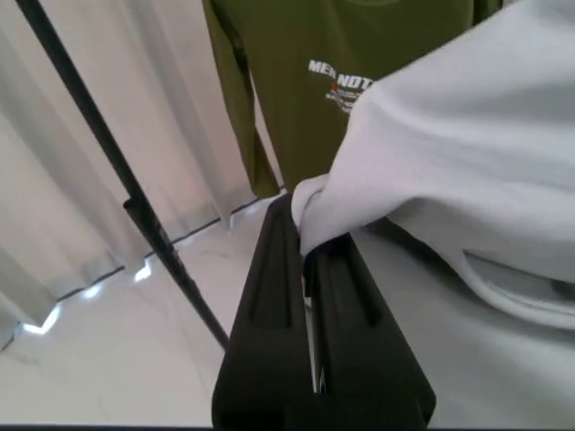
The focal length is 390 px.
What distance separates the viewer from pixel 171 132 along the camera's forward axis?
137.0cm

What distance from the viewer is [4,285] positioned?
4.248 feet

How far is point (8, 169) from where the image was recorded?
1.15 m

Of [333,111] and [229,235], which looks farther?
[229,235]

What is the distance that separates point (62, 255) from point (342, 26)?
1.31 m

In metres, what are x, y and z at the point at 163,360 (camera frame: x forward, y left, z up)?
(1.227, 0.399, -0.469)

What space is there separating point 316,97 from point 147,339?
1.03m

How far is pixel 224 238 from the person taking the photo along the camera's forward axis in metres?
1.58

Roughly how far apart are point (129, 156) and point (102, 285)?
548mm

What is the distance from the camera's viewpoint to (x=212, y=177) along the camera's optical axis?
1.54m

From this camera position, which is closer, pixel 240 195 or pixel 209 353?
pixel 209 353

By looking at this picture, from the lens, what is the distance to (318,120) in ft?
2.31

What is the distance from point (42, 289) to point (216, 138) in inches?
34.79

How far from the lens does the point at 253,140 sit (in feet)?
2.62

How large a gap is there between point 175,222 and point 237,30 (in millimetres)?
1065

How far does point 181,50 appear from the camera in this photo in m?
1.24

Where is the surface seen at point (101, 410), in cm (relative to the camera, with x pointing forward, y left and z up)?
(114.2, 56.6, -59.3)

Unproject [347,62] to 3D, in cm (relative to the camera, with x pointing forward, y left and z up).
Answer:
(60.1, -9.2, 23.3)

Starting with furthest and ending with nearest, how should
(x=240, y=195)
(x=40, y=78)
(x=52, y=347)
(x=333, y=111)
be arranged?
(x=240, y=195), (x=52, y=347), (x=40, y=78), (x=333, y=111)

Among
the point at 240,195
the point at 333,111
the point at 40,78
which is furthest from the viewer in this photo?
the point at 240,195

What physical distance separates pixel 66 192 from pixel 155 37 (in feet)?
1.91

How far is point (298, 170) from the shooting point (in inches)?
31.41

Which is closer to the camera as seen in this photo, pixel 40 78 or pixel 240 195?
pixel 40 78
